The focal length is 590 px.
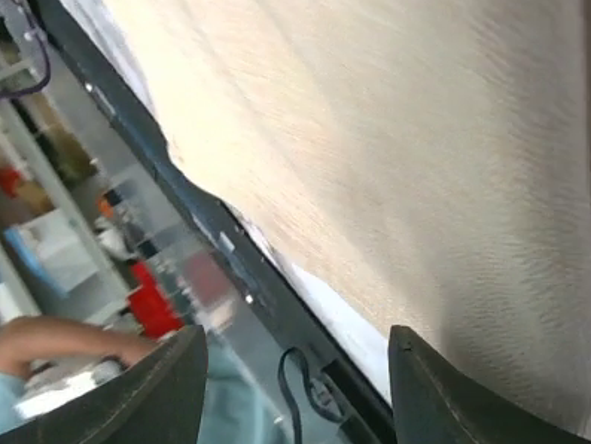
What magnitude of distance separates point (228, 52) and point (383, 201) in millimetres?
72

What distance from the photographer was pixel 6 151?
101.27 inches

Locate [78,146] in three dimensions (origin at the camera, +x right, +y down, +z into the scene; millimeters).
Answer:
(-981, -337, 2705)

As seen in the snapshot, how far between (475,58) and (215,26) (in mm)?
107

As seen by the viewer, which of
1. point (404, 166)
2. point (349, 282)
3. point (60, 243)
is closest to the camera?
point (404, 166)

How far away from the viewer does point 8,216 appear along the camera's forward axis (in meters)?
2.48

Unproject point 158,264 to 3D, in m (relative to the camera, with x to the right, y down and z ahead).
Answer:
(-0.218, 0.069, 0.941)

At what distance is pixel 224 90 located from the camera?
20.1cm

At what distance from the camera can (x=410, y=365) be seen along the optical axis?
0.11 meters

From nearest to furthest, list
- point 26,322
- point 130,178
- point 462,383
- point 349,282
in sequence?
point 462,383, point 349,282, point 130,178, point 26,322

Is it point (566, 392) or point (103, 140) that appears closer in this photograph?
point (566, 392)

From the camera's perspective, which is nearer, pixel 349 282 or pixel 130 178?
pixel 349 282

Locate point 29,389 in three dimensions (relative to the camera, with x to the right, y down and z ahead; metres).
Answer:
(-0.514, 0.323, 1.122)

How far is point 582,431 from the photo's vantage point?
11.6 cm

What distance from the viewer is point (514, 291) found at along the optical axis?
0.12 m

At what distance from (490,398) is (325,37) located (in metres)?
0.08

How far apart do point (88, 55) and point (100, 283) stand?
2.12m

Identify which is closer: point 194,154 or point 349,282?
point 349,282

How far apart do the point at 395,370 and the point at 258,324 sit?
35.7 centimetres

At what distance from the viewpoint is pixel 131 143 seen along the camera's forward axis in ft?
1.65

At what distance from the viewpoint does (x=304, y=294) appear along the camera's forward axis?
11.58 inches

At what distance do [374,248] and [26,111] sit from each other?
9.472 feet

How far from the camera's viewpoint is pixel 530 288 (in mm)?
110
